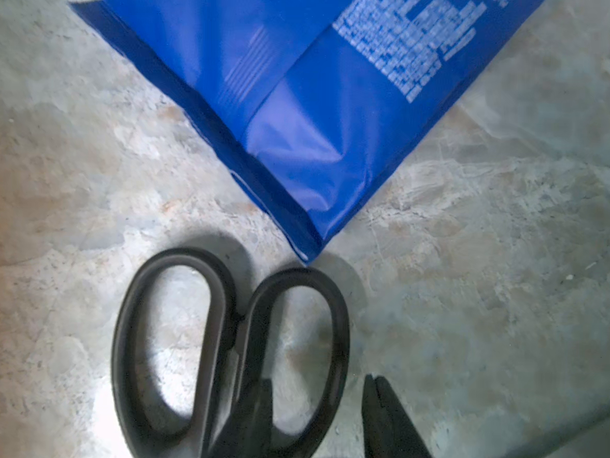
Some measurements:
**Question:** What is the lateral distance, with direction, from the gripper tips to the big black scissors seen at <228, 317>? Spell it out.
**Answer:** One inch left.

**Question:** State the gripper-frame displacement from the fingertips to the blue wipes pack seen at <289, 53>. Spell it out.
**Answer:** Zero inches left, then three inches up, then two inches forward.

**Question:** Depth estimate for the big black scissors seen at <228, 317>, please. Spell it out.
**Answer:** Four inches.

